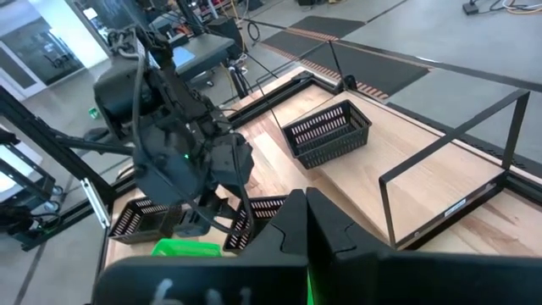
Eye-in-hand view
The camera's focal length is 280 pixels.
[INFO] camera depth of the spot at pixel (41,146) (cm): 67
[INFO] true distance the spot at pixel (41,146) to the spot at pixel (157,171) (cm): 60
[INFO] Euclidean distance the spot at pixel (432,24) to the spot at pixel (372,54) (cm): 69
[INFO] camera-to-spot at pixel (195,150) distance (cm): 37
